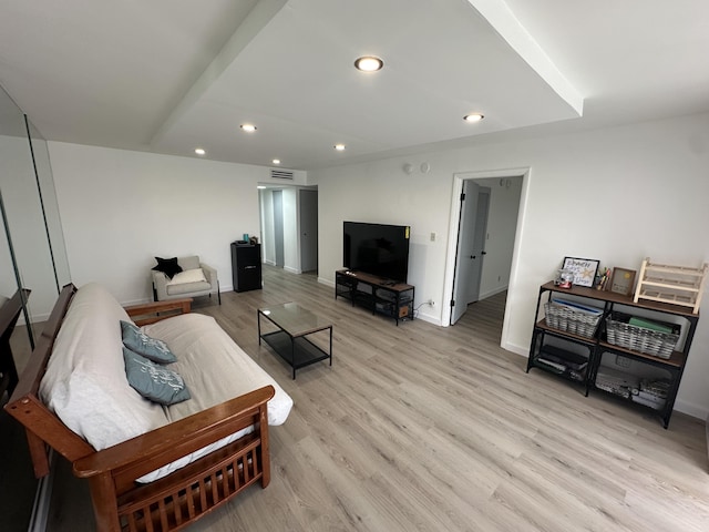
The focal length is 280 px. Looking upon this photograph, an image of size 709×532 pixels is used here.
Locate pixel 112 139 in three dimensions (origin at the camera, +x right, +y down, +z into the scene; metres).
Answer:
(-2.94, -1.54, 3.45)

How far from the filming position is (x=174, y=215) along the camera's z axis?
15.0 feet

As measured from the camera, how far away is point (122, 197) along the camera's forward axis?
415 cm

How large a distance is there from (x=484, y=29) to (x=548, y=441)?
97.1 inches

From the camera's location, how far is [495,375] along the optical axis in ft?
9.04

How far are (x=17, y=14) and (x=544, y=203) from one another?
3710 mm

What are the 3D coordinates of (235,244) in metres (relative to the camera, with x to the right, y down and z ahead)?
(-2.14, -0.39, 5.09)

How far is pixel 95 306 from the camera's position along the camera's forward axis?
1.82 metres

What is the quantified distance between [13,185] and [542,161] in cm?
441

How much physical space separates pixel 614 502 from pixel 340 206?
4579 mm

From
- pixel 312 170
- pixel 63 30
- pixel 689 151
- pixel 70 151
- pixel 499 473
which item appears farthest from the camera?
pixel 312 170

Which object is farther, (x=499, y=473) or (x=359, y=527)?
(x=499, y=473)

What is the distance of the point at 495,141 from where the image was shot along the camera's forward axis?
2953 millimetres

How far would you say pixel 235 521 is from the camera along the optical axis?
1440 millimetres

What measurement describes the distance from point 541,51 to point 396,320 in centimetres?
312

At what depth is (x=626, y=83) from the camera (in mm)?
1639

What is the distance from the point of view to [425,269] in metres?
3.94

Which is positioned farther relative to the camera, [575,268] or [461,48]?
[575,268]

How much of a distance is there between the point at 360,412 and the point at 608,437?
1.79 meters

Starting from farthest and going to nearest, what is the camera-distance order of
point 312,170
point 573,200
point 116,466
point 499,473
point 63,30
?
1. point 312,170
2. point 573,200
3. point 499,473
4. point 63,30
5. point 116,466

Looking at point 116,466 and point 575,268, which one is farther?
point 575,268

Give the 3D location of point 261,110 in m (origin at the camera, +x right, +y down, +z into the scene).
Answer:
(-0.67, -1.13, 2.06)

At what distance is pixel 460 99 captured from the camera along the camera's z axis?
177 centimetres
